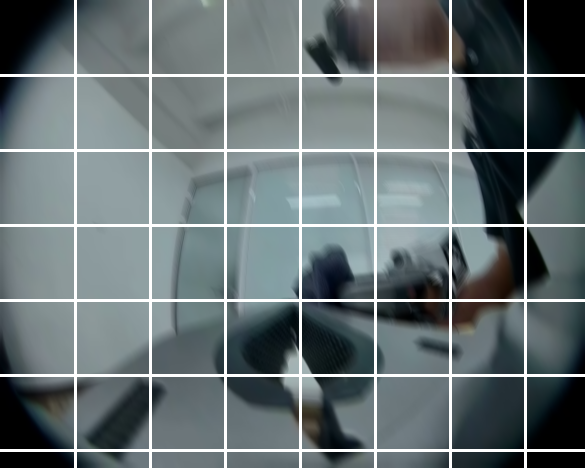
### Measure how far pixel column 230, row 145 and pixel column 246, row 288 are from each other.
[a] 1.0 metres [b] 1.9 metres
[b] 1.9 metres

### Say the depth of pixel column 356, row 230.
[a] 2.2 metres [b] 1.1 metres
[b] 1.1 metres

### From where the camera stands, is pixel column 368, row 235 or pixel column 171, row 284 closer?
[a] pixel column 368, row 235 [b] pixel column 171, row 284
[a] pixel column 368, row 235

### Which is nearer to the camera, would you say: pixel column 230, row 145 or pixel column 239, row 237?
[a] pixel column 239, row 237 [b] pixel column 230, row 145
[a] pixel column 239, row 237

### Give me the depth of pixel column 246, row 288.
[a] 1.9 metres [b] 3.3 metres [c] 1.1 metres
[c] 1.1 metres

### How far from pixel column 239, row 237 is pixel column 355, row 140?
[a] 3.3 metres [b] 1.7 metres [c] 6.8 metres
[b] 1.7 metres

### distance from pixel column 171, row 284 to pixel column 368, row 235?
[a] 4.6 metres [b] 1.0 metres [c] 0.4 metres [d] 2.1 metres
[d] 2.1 metres

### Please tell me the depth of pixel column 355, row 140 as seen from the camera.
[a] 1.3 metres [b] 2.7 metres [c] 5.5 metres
[a] 1.3 metres

